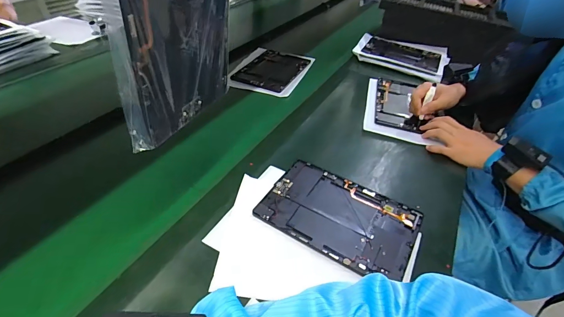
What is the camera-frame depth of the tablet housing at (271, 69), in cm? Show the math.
Edge pixels: (229, 86), (314, 58)
True size across the line of sight ~ 26.2 cm
Size in pixels = sqrt((314 - 229)**2 + (86 - 58)**2) = 89 px
Focal length ~ 310 px
Depth = focal length * true size / size in pixels = 310 * 26.2 / 89 = 91.3 cm
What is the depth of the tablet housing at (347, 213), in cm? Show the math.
Edge pixels: (269, 191), (415, 258)
True size across the line of sight ~ 25.9 cm
Size in pixels = sqrt((415 - 269)**2 + (258 - 191)**2) = 161 px
Depth = focal length * true size / size in pixels = 310 * 25.9 / 161 = 49.9 cm
